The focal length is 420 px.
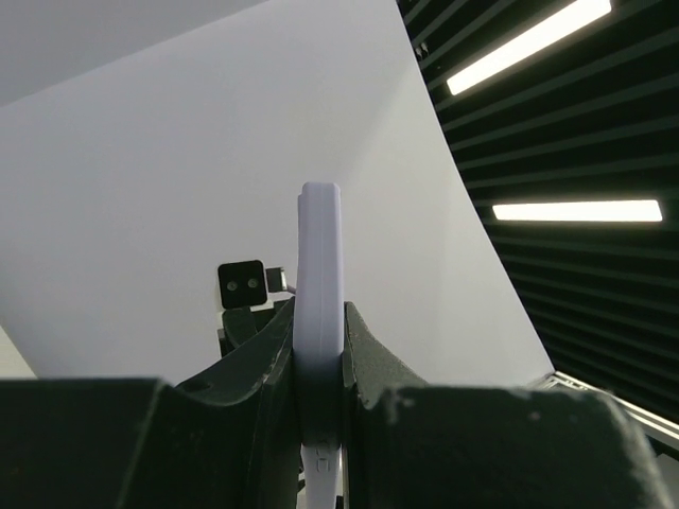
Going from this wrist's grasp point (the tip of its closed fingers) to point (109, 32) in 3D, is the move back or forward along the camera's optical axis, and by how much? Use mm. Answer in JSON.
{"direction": "forward", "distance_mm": 506}

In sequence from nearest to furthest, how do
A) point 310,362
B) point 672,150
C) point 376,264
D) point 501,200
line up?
1. point 310,362
2. point 376,264
3. point 672,150
4. point 501,200

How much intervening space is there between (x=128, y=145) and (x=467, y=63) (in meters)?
2.273

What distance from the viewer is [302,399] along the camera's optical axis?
0.322 ft

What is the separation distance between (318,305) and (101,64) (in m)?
0.824

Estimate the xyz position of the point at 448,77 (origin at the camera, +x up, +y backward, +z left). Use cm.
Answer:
(116.2, -265.9, -71.1)

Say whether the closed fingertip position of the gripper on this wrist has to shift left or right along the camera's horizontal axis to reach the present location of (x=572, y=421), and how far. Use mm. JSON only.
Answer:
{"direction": "right", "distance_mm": 24}

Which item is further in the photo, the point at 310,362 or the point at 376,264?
the point at 376,264

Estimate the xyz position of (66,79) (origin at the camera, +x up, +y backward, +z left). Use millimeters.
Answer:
(311, -711, 468)

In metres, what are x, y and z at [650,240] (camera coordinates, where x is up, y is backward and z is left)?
(0.089, -1.922, -1.462)

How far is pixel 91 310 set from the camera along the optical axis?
0.755 metres

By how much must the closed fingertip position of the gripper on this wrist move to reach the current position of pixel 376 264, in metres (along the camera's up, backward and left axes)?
(0.005, -0.765, -0.090)

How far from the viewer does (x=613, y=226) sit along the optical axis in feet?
6.786

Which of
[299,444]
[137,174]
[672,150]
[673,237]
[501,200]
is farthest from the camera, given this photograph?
[501,200]

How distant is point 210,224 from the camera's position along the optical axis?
80.3 cm

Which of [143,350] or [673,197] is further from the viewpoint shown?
[673,197]

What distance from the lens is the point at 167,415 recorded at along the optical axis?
1.45 inches

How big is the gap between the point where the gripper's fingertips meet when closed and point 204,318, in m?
0.715

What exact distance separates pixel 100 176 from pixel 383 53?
0.615 meters

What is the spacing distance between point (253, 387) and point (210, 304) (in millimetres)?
779

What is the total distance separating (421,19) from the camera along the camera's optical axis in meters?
2.690

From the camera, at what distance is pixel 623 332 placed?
7.807ft

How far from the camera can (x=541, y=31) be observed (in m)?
1.873

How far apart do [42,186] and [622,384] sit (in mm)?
3158

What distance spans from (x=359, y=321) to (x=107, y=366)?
0.802 metres

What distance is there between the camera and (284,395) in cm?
8.6
